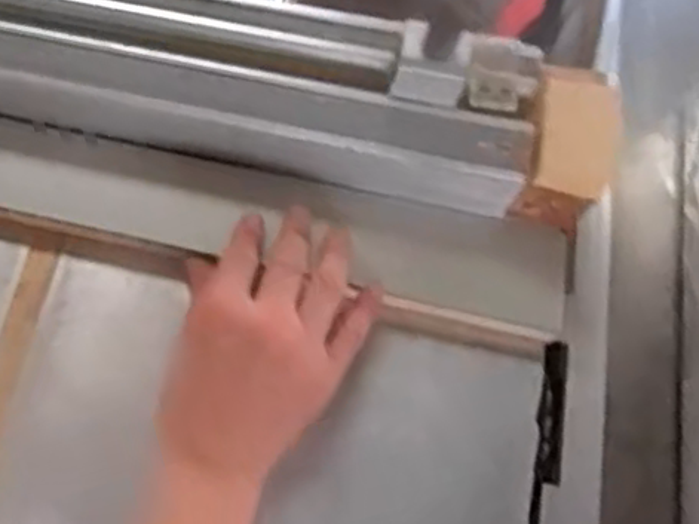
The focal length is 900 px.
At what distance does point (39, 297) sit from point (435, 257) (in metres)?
0.24

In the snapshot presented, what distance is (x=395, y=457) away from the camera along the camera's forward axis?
51.3 cm

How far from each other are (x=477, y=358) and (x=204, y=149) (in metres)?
0.20

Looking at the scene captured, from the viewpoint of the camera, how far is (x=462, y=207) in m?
0.56

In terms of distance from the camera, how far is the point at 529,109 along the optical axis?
1.780 ft

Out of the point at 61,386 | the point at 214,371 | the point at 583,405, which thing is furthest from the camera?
the point at 583,405

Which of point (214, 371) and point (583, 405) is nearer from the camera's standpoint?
point (214, 371)

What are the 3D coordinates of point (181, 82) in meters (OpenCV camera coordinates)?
(-0.099, -0.106, 0.517)

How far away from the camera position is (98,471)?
480 millimetres

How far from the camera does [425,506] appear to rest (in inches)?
19.99

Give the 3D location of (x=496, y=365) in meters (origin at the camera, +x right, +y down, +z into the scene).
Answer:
(0.079, 0.058, 0.552)

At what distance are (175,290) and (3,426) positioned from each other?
0.419 feet

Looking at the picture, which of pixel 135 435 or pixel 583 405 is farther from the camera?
pixel 583 405

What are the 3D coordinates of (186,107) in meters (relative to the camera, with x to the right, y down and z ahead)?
(-0.096, -0.090, 0.516)

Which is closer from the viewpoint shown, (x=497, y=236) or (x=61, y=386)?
(x=61, y=386)

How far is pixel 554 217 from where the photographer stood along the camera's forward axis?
561 mm

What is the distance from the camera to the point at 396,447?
516 millimetres

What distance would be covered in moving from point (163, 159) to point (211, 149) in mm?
33

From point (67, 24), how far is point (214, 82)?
0.10m

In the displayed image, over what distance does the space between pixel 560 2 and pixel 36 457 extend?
0.52 meters

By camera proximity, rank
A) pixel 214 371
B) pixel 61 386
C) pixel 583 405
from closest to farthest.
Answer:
pixel 214 371 < pixel 61 386 < pixel 583 405

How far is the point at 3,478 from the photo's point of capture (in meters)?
0.47

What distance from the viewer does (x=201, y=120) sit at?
522 mm
